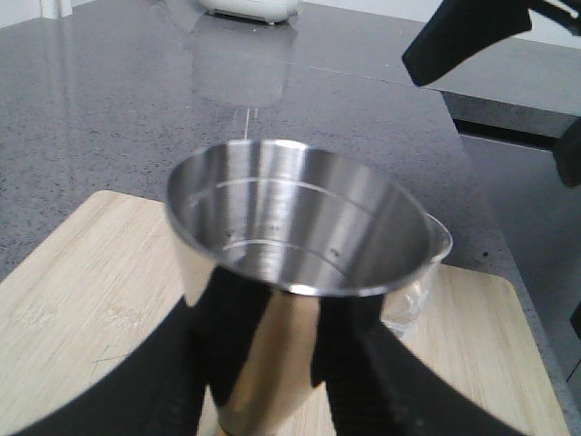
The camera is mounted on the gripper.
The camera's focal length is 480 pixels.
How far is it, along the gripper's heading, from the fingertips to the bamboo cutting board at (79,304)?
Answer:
Around 11 cm to go.
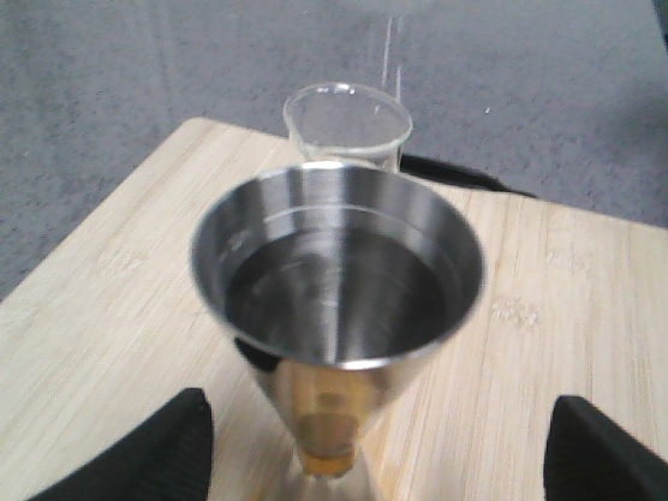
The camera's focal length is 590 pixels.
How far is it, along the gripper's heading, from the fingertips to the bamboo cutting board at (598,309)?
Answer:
Around 13 cm to go.
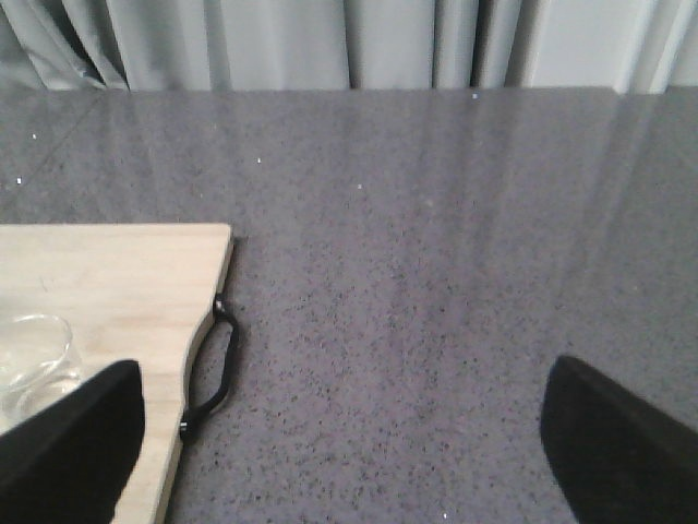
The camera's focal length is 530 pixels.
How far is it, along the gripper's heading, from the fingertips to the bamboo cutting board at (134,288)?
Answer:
Around 26 cm to go.
